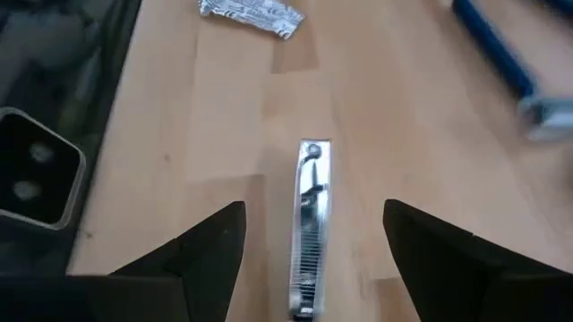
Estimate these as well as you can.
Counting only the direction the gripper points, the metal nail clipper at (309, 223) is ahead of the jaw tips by 1.4 centimetres.
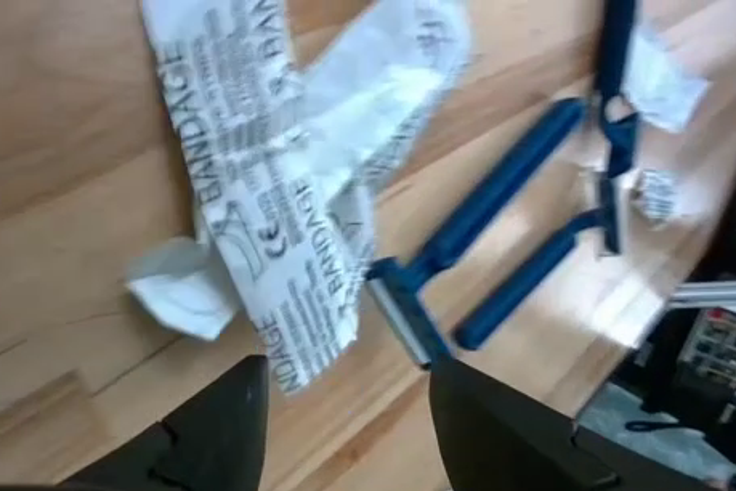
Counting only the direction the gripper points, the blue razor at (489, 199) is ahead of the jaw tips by 6.5 centimetres.
